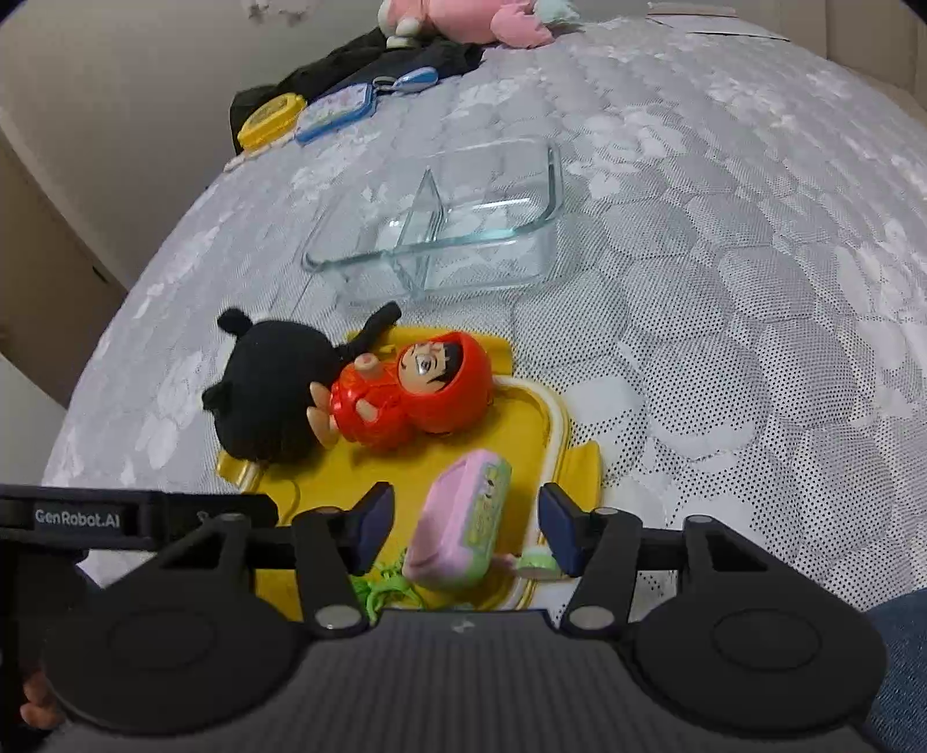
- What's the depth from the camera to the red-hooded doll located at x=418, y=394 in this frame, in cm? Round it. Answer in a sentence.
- The red-hooded doll located at x=418, y=394 has a depth from the camera of 20cm.
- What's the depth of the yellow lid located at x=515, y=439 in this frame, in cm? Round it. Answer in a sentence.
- The yellow lid located at x=515, y=439 has a depth from the camera of 22cm.
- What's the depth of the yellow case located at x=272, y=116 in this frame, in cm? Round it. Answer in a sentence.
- The yellow case located at x=272, y=116 has a depth from the camera of 68cm.
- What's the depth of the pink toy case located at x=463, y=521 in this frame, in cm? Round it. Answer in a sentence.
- The pink toy case located at x=463, y=521 has a depth from the camera of 15cm.
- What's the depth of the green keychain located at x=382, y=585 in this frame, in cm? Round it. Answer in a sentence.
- The green keychain located at x=382, y=585 has a depth from the camera of 18cm.
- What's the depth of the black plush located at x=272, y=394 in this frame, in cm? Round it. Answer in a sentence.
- The black plush located at x=272, y=394 has a depth from the camera of 21cm.
